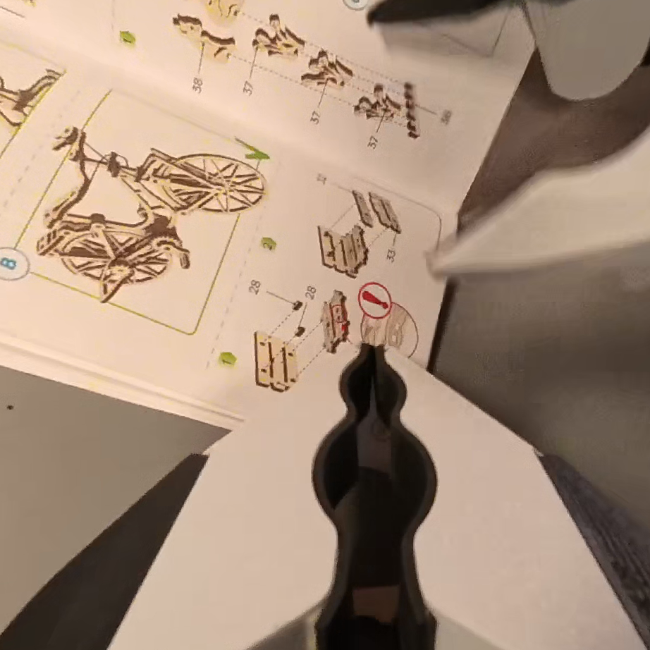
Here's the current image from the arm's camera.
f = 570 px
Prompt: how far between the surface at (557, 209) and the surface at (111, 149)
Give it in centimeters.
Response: ~11.8 cm

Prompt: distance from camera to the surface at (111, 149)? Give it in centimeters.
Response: ~16.7 cm

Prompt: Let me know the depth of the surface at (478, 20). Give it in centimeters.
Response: ~16.2 cm

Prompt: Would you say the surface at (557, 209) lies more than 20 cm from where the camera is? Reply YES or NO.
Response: NO

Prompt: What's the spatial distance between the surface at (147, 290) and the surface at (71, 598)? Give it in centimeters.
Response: ~9.3 cm

